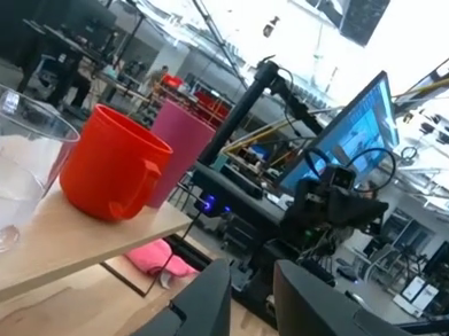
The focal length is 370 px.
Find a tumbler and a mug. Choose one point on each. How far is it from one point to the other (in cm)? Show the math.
Tumbler: at (187, 131), depth: about 49.1 cm
Mug: at (118, 161), depth: about 34.7 cm
Difference in the image plane: about 7.9 cm
Depth difference = 49.1 - 34.7 = 14.4 cm
Straight-line distance = sqrt(difference in the image plane^2 + depth difference^2) = sqrt(7.9^2 + 14.4^2) = 16.4 cm
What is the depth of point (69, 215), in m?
0.356
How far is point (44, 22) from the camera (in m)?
4.804
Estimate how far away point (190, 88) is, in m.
5.177
